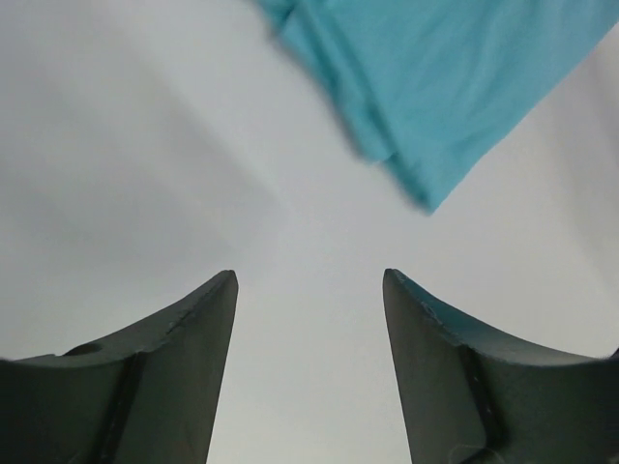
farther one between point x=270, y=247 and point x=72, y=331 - point x=270, y=247
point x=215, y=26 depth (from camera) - 18.8 cm
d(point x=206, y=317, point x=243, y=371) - 14.7 cm
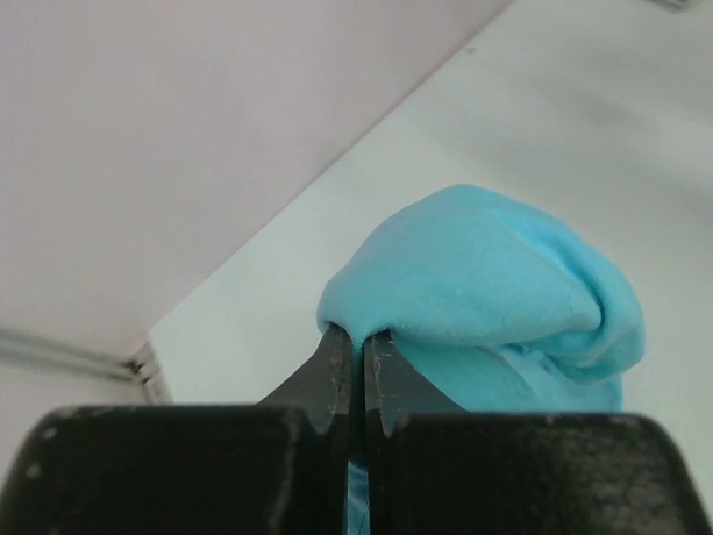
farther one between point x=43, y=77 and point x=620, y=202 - point x=620, y=202
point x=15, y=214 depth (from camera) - 48.7 cm
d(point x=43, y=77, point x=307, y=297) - 37.6 cm
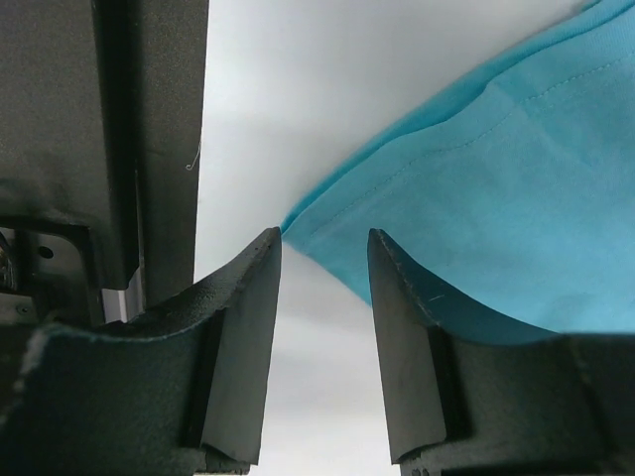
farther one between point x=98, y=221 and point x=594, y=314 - point x=594, y=314
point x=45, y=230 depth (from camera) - 15.9 cm
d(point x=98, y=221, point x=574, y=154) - 19.6 cm
